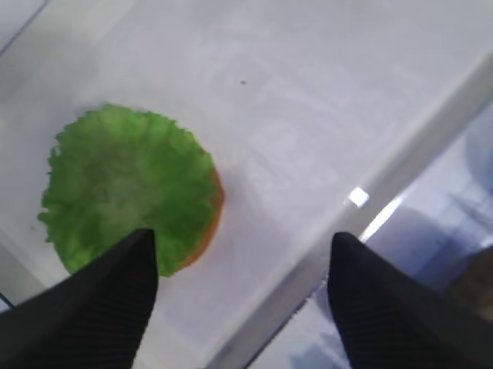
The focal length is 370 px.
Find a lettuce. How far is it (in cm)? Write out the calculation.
Pixel: (129, 171)
Endpoints: (49, 181), (215, 209)
Size in pixels = √((215 − 49)² + (209 − 181)²) = 168 px
Real size ≈ 10.9 cm
Depth = focal length × real size ÷ size in pixels = 370 × 10.9 ÷ 168 = 24.0 cm
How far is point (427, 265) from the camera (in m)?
0.24
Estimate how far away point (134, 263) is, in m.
0.10
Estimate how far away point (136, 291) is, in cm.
10.2
